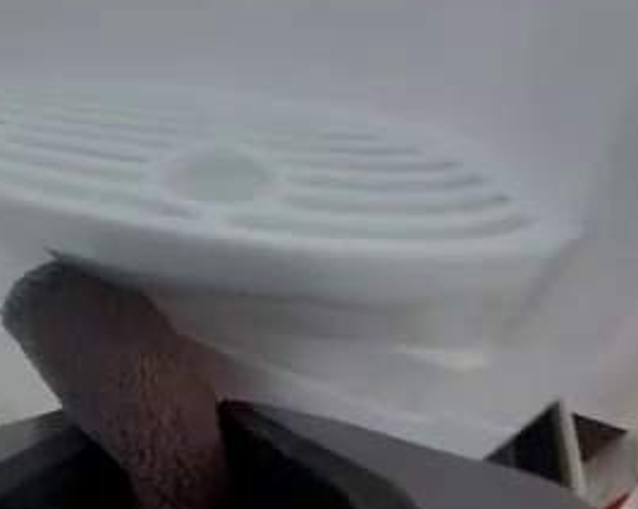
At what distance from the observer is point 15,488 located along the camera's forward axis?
0.150 ft

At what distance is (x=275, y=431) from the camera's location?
8.5 centimetres

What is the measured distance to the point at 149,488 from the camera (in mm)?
71

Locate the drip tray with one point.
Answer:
[213, 185]

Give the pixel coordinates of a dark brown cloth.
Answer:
[135, 452]

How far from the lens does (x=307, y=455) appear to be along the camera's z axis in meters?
0.08

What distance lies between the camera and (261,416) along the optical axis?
89 mm
